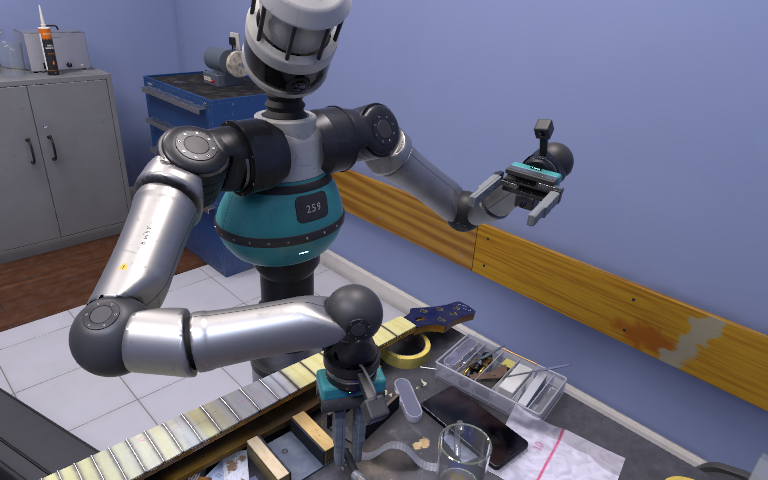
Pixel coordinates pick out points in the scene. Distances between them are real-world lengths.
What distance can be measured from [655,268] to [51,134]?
105.49 inches

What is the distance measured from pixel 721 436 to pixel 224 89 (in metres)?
2.37

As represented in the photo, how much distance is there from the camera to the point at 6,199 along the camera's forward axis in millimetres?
2585

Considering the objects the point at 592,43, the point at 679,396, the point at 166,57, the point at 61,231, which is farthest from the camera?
the point at 166,57

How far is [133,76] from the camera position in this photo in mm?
3197

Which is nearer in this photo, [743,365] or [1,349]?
[743,365]

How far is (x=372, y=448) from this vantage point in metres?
0.79

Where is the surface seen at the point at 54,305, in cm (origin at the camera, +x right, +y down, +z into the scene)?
(-144.1, 28.6, 237.6)

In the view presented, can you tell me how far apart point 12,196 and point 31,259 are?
332mm

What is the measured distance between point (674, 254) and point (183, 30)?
9.647ft

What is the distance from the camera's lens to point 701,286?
151.6cm

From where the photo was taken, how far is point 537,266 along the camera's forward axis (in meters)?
1.83

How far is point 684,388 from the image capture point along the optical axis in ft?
5.35

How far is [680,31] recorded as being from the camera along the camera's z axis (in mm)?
1383

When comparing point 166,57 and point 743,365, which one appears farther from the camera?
point 166,57

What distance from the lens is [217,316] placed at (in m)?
0.60

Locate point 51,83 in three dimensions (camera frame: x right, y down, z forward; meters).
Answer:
(-1.564, -0.736, 2.556)

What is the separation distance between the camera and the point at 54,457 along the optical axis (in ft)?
4.00

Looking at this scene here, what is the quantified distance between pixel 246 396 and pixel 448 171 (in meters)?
1.44

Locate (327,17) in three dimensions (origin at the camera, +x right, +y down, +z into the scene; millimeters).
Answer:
(-74, -293, 715)

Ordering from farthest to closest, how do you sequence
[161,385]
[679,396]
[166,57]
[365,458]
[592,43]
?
1. [166,57]
2. [161,385]
3. [679,396]
4. [592,43]
5. [365,458]

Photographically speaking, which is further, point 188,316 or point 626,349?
point 626,349

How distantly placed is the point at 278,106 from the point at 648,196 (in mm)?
1152
